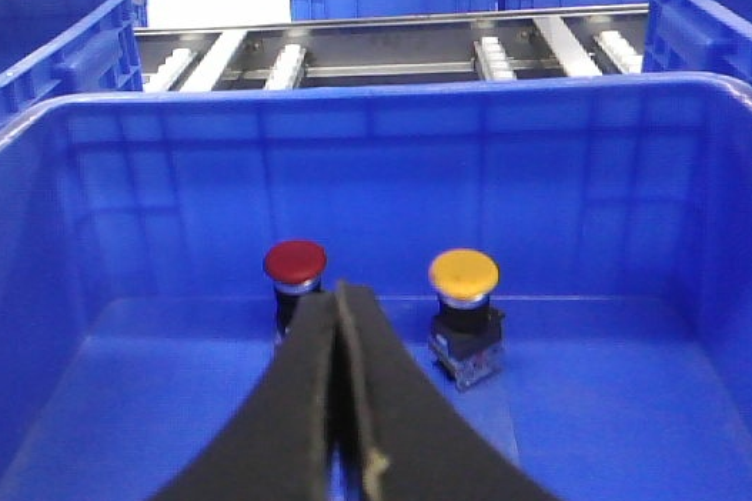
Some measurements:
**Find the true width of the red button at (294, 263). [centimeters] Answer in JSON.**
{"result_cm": 3.6}

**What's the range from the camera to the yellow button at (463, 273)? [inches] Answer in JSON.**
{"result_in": 15.2}

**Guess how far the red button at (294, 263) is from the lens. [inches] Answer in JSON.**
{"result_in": 16.1}

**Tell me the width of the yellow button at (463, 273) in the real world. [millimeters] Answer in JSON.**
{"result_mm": 37}

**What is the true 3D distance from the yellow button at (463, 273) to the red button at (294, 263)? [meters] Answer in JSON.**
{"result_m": 0.097}

